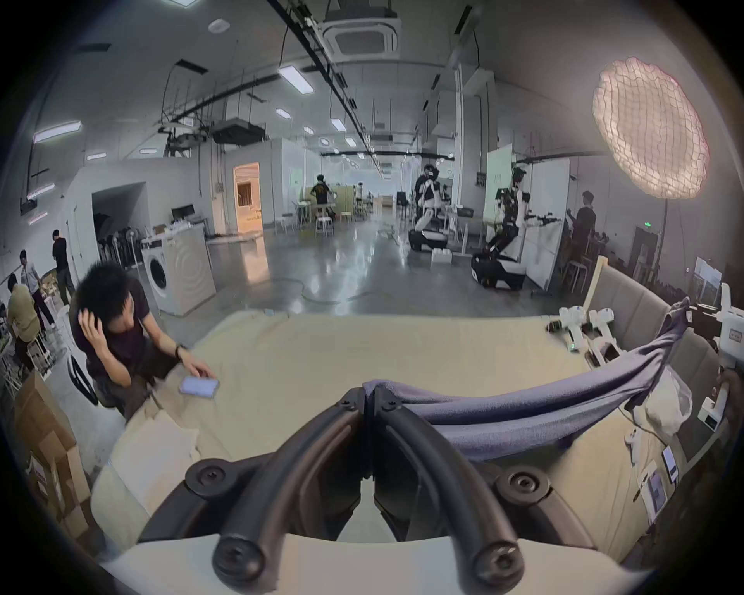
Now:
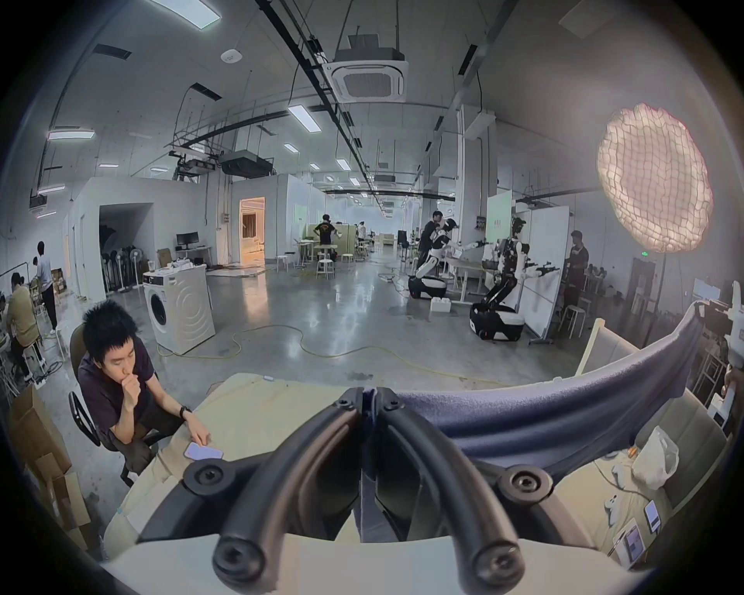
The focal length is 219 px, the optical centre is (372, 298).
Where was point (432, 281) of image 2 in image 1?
[432, 233]
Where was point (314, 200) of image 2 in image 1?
[310, 163]
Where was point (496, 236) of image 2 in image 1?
[496, 189]
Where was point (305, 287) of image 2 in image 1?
[304, 246]
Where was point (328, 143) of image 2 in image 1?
[321, 104]
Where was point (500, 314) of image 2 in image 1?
[502, 262]
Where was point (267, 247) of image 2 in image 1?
[264, 213]
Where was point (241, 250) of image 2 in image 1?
[238, 218]
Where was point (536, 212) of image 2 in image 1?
[537, 165]
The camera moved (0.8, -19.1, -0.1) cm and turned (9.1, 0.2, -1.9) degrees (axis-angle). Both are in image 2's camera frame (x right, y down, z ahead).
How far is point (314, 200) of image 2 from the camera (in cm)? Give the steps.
Same point in image 1: (310, 163)
Lens distortion: too large to triangulate
Depth by eye: about 660.8 cm
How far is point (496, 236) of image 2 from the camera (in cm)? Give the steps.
Same point in image 1: (496, 189)
Lens distortion: too large to triangulate
Depth by eye: about 344.8 cm
